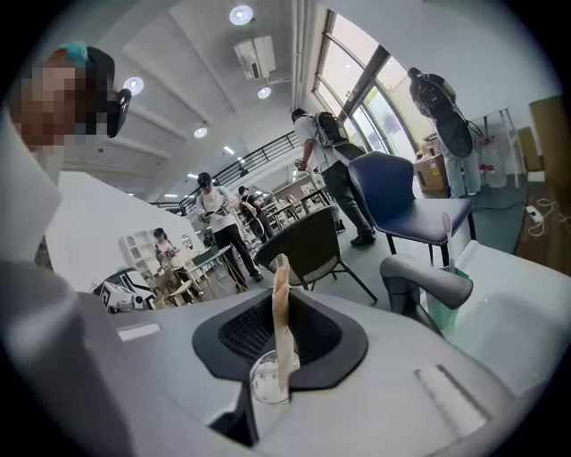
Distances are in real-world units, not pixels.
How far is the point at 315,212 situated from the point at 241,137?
581.8cm

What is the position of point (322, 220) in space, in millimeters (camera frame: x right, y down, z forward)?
(152, -15, 564)

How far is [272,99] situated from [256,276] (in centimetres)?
610.7

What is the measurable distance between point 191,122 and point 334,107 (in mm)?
5154

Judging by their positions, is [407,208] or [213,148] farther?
[213,148]

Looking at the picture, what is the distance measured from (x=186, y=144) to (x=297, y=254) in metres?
6.175

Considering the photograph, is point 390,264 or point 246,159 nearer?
point 390,264

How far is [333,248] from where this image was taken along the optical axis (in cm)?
62.8

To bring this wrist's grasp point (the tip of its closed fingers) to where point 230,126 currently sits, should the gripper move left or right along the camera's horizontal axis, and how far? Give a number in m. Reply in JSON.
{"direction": "left", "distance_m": 2.178}

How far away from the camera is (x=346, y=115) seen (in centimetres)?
334.9

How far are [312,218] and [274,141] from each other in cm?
570.6

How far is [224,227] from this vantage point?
164.1 cm

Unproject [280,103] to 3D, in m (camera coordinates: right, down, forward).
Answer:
(-0.250, -4.800, 4.386)

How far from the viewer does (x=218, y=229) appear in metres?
1.624

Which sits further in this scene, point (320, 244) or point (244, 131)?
point (244, 131)

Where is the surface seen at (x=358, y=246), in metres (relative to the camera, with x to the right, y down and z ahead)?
(0.783, 0.256, 1.371)

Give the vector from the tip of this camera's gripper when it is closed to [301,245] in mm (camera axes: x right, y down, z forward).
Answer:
(67, 38, 456)

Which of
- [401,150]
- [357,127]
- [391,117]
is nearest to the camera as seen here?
[391,117]

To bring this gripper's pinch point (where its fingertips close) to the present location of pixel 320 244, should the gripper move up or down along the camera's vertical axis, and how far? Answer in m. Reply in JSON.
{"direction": "down", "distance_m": 0.040}

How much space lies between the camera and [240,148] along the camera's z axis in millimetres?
5054

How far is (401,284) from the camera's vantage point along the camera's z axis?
104 mm

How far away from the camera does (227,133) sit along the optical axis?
177.16 inches

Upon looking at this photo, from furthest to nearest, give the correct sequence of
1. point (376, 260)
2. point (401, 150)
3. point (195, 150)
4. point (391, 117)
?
point (195, 150)
point (401, 150)
point (391, 117)
point (376, 260)

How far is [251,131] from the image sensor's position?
4.771 m

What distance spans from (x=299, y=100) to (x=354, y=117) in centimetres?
249.2

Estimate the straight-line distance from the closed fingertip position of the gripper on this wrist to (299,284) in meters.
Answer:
0.605

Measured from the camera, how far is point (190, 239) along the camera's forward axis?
3812mm
